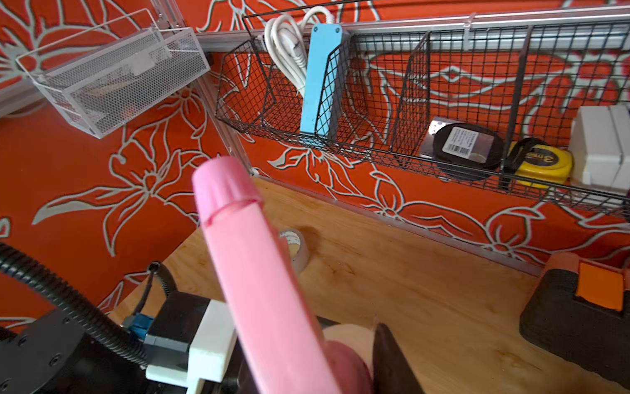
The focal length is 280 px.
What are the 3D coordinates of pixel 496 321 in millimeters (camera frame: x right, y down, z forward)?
(302, 190, 453)

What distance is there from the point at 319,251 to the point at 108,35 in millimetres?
615

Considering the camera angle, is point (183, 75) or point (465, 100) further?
point (183, 75)

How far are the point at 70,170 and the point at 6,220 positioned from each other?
125 millimetres

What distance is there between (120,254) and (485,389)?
31.53 inches

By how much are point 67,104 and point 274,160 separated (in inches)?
17.74

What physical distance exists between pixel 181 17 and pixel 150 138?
27.7 cm

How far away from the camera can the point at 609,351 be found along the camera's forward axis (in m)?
0.312

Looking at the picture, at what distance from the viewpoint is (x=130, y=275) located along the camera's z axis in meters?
0.754

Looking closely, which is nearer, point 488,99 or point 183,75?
point 488,99

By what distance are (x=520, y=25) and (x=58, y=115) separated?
30.55 inches

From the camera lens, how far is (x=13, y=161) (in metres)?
0.537

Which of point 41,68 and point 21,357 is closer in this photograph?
point 21,357

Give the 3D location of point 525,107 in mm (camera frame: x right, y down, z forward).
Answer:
(284, -113, 353)

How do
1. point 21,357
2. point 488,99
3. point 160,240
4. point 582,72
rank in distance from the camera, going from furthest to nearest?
point 160,240
point 488,99
point 582,72
point 21,357

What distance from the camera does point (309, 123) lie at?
0.417 metres

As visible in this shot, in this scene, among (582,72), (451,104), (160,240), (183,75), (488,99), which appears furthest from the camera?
(160,240)

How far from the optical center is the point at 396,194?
613 mm

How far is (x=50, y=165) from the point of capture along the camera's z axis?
57.7cm

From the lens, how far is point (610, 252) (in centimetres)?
41.3

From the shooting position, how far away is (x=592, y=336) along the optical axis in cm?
30.9

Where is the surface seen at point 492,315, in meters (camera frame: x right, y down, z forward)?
(0.298, 0.184, 0.460)

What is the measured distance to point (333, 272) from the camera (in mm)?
596
